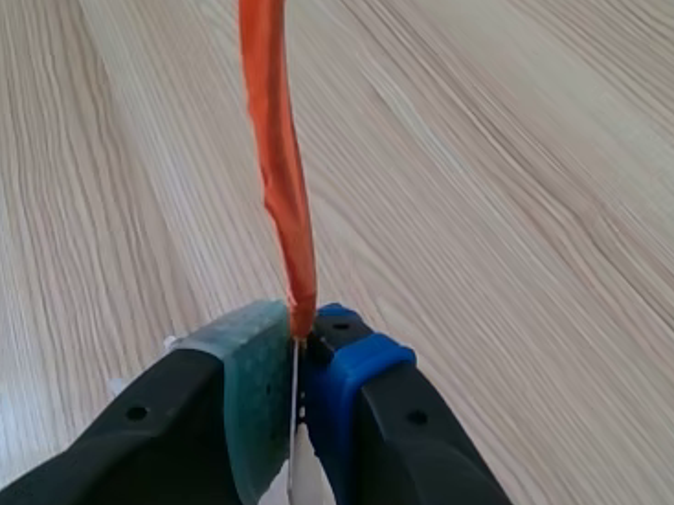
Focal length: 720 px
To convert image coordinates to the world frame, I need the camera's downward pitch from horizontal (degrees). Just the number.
50
